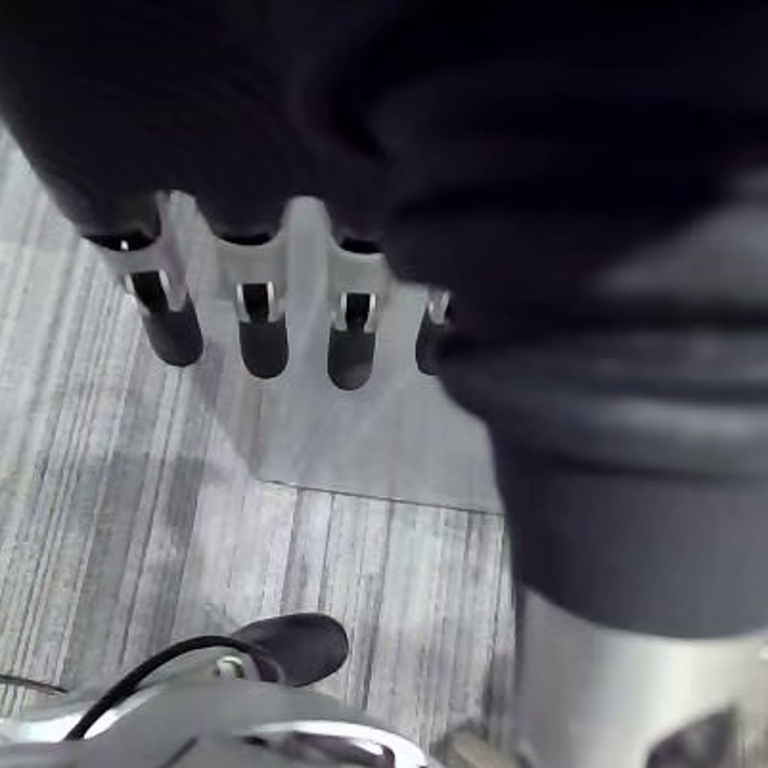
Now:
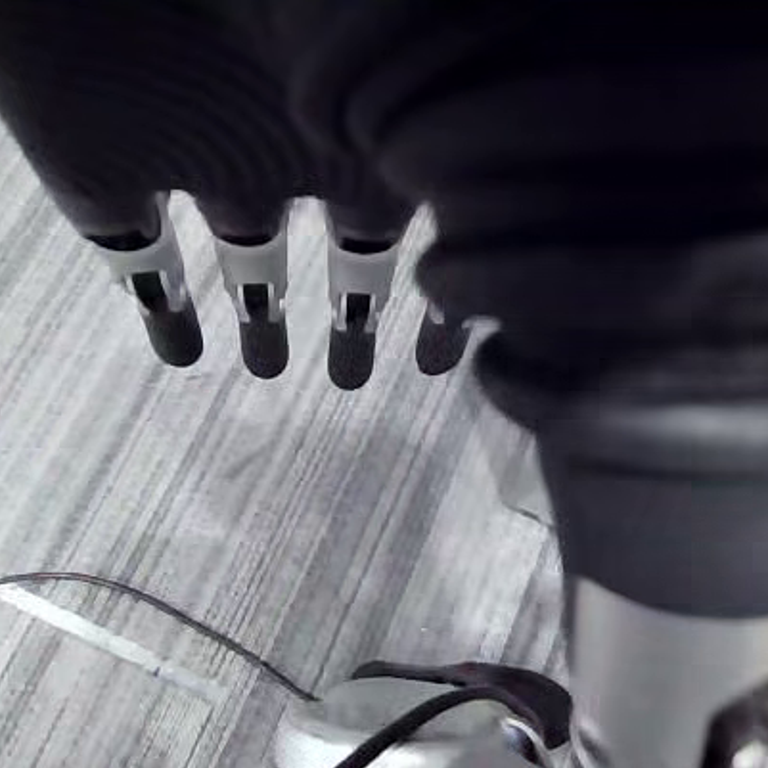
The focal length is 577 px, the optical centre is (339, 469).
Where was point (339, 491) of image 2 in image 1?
[97, 503]
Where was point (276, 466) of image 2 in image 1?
[25, 495]
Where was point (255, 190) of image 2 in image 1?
on the gripper
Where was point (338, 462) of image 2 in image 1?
[89, 476]
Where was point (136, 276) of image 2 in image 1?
on the gripper
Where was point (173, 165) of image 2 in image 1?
on the gripper
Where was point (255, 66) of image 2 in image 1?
on the gripper
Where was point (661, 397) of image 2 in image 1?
on the gripper
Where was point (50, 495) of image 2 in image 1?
out of view
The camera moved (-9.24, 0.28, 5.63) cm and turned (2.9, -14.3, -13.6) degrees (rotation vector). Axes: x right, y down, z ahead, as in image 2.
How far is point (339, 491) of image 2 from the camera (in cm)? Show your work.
Match in image 1: (97, 503)
Lens distortion: small
Without the rotation = (97, 503) rotated by (-2.9, 14.3, 13.6) degrees = (247, 491)
Disparity in x = 247 − 339 = -92 px
Pixels from centre = 247 − 339 = -92 px
Depth = (focal length × move right − pixels from centre × move ahead) / disparity = (577 × (-9.24) − (-92) × 5.63) / (-92) = (-5331.48 − (-517.96)) / (-92) = -4813.52 / (-92) = 52.3 cm
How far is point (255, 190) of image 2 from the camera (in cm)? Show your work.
Match in image 1: it moves with the camera, so can't triangulate
Depth by eye ≈ 6.7 cm
